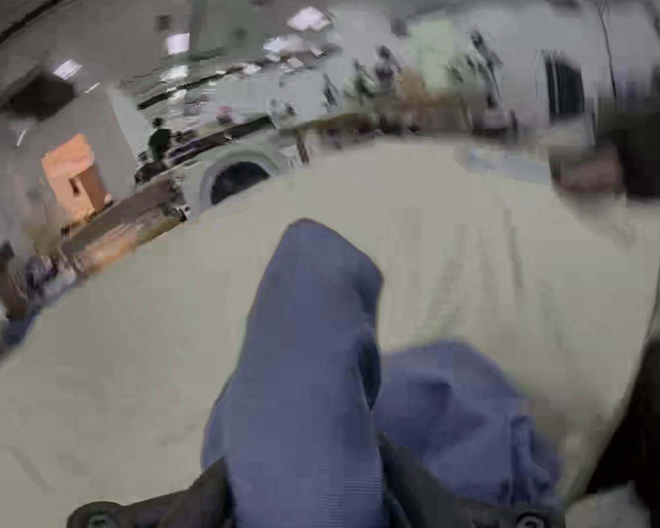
How far from pixel (188, 231) is pixel (117, 500)? Measure in centimeters. 77.3 centimeters
How far from pixel (223, 304) is pixel (488, 223)? Measure in centimeters. 42.8 centimeters
How far from pixel (432, 53) is pixel (553, 367)? Measure in centimeters. 549.9 centimeters
Less than 100 centimeters from the camera: is that where pixel (188, 231) is? Yes
